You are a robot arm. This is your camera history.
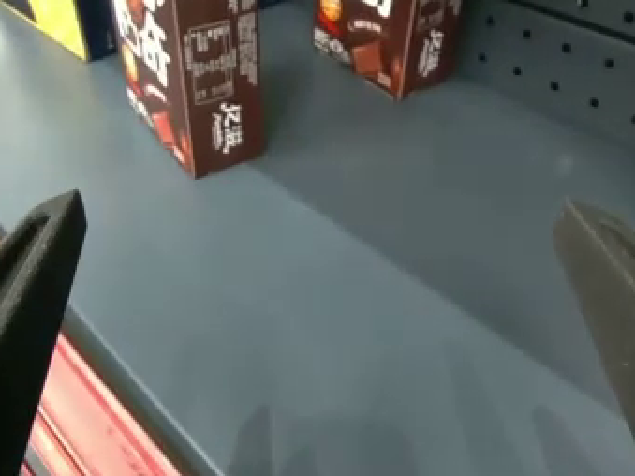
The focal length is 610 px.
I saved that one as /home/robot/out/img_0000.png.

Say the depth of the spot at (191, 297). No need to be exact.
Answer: 0.27 meters.
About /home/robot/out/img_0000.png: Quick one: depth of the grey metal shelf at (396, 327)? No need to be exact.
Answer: 0.26 meters.
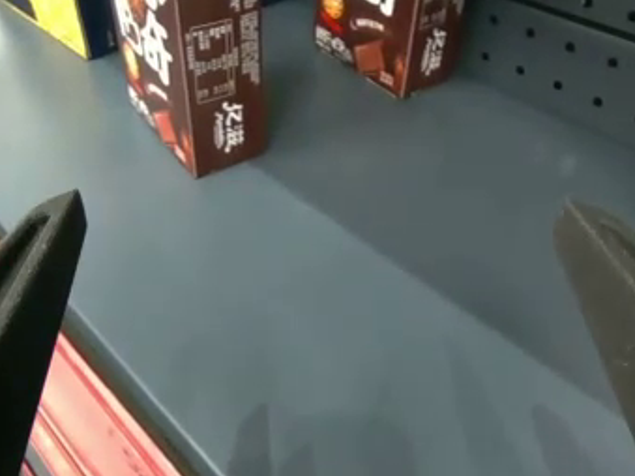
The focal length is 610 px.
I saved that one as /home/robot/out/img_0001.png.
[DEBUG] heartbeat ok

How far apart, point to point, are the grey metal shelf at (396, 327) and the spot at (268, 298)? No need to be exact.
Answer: 0.06 meters.
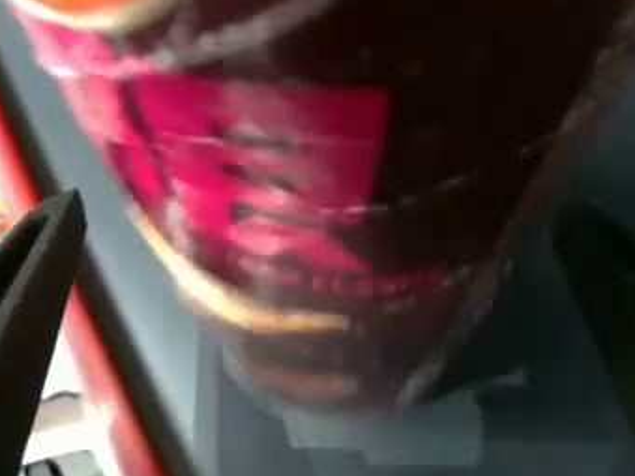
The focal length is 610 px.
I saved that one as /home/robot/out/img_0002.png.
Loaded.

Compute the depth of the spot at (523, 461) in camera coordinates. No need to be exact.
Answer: 0.17 meters.
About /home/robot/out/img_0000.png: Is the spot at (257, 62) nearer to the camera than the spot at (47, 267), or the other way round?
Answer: The spot at (47, 267).
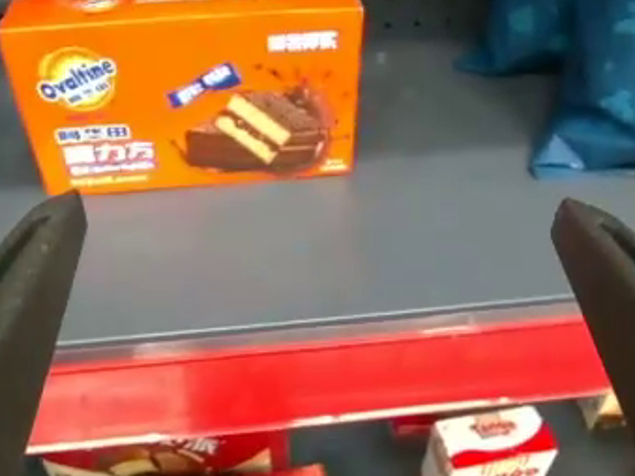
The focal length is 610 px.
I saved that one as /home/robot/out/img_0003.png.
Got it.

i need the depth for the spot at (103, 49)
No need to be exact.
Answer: 0.30 meters.
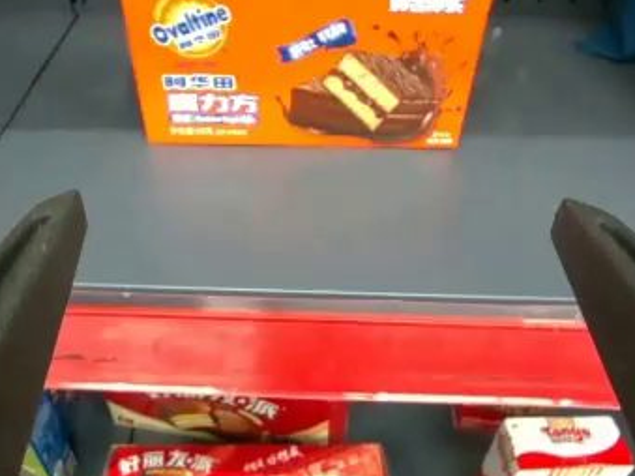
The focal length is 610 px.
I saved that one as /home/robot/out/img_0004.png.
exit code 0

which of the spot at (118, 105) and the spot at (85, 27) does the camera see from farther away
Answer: The spot at (85, 27).
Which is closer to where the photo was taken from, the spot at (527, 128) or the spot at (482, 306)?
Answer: The spot at (482, 306).
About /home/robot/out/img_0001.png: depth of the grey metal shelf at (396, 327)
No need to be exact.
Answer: 0.26 meters.
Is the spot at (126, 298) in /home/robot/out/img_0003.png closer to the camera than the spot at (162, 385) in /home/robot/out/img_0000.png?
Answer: No.
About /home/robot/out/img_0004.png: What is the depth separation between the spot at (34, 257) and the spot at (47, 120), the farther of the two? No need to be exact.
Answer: 0.27 meters.
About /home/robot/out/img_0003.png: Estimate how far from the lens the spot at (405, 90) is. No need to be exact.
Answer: 0.46 meters.
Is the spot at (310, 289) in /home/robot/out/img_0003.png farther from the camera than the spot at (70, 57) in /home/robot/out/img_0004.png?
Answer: No.
